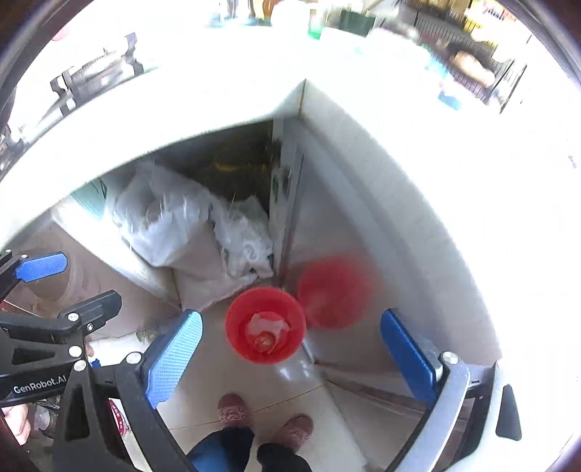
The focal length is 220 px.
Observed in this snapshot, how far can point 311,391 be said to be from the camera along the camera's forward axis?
0.70 meters

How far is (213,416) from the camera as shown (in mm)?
613

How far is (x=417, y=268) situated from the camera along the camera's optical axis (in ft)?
0.38

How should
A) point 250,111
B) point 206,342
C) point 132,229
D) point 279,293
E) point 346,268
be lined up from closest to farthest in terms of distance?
point 250,111 → point 346,268 → point 132,229 → point 279,293 → point 206,342

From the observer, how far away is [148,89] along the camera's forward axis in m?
0.12

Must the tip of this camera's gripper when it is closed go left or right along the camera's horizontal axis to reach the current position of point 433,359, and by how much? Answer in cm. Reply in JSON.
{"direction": "right", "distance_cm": 5.1}

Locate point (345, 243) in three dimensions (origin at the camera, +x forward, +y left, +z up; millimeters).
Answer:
(218, -53, 4)

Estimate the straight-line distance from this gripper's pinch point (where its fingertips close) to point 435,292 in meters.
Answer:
0.08

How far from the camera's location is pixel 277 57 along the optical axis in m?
0.15

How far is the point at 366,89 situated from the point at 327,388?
87.6 cm

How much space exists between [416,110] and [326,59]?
0.347 feet

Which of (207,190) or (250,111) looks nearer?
(250,111)

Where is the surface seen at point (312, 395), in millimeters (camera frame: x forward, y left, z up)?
(696, -74, -552)

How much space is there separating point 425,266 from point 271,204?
0.42 m

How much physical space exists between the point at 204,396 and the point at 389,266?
840 millimetres

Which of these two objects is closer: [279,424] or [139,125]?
[139,125]

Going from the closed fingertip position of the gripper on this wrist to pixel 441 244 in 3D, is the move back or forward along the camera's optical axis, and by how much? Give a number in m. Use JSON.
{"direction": "back", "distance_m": 0.036}

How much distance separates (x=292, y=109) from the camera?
0.19 metres

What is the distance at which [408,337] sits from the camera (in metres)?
0.08

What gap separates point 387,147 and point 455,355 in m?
0.11

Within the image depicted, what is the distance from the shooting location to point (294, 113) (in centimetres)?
19.2

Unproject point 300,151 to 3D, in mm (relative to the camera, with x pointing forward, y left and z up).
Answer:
(230, -9, 106)

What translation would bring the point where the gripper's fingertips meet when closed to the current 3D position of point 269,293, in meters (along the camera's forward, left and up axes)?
(0.495, 0.068, -0.094)

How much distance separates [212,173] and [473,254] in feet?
1.72

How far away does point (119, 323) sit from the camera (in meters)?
0.56

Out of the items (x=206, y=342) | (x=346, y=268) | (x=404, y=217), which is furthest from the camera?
(x=206, y=342)

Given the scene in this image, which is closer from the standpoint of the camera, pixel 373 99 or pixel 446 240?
pixel 446 240
